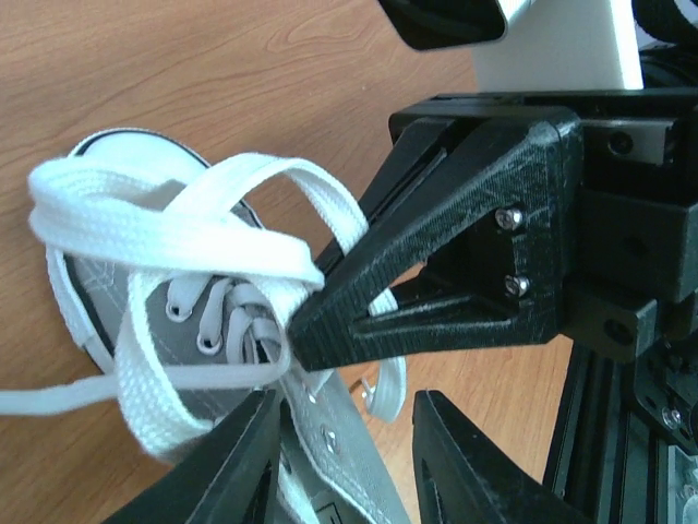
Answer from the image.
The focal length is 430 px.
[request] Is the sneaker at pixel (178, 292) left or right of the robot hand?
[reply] left
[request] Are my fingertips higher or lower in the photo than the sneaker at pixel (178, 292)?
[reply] lower
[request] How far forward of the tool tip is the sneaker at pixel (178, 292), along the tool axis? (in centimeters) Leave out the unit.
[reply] 5.4
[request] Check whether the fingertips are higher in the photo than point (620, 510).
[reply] yes
